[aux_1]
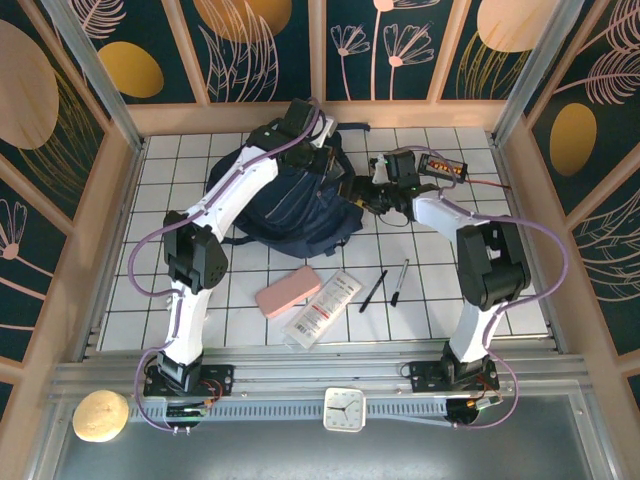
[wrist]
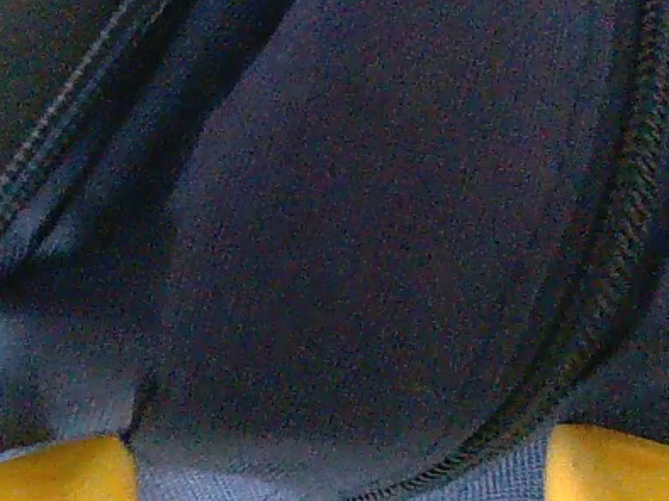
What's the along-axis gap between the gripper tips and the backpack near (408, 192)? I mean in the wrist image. It's 10 mm.
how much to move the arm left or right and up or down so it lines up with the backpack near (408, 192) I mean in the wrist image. Shift it 9 mm right and 37 mm up.
